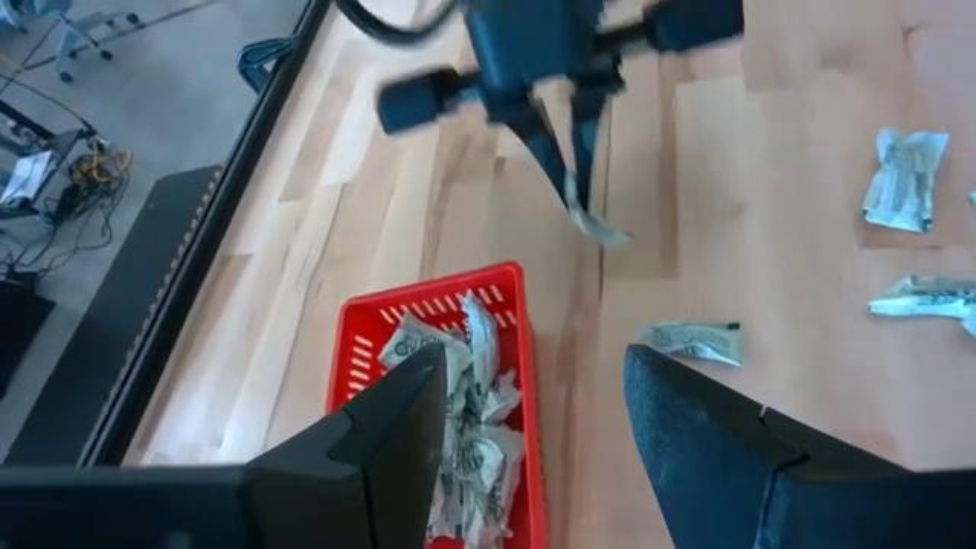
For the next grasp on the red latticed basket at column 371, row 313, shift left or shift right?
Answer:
left
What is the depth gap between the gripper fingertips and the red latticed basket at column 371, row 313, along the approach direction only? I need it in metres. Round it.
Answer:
about 0.17 m
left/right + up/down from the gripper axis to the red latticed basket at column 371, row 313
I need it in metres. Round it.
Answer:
left 0.08 m, down 0.06 m
